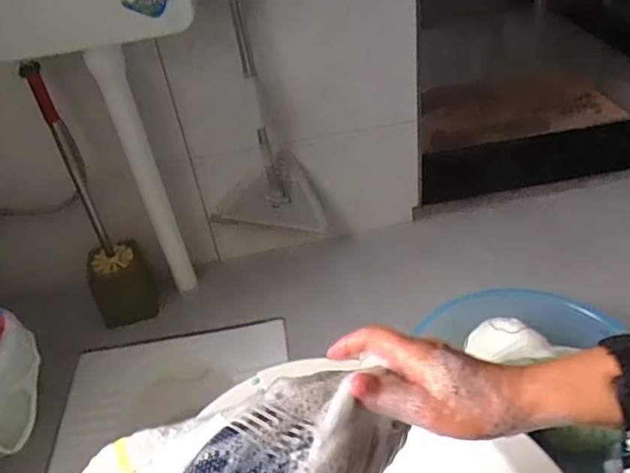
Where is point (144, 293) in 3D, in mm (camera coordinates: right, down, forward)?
(-375, 125, 1256)

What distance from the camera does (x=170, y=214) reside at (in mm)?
1245

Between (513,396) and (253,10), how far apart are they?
0.97m

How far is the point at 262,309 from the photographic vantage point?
1301mm

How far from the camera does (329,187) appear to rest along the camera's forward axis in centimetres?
128.5

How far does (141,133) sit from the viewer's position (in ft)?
3.71

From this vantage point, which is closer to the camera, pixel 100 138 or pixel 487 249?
pixel 100 138

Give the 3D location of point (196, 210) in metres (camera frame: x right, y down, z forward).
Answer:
(-0.262, -0.057, 1.268)

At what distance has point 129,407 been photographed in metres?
1.11

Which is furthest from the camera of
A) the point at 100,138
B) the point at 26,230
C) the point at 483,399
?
the point at 26,230

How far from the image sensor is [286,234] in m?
1.31

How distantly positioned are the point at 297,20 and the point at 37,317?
0.86m

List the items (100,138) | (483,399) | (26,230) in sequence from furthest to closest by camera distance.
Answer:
(26,230), (100,138), (483,399)

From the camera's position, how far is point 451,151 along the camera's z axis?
5.080 feet

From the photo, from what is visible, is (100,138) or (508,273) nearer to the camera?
(100,138)

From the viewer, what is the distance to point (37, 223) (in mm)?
1199

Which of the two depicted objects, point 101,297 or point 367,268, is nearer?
point 101,297

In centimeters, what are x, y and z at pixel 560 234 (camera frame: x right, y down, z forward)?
(56.3, -0.4, 130.2)

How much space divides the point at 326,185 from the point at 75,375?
2.184 ft

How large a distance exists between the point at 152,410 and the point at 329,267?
0.50m

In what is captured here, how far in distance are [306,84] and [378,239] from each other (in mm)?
391

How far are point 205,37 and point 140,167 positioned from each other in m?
0.29

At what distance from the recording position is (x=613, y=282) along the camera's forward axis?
1.21 meters
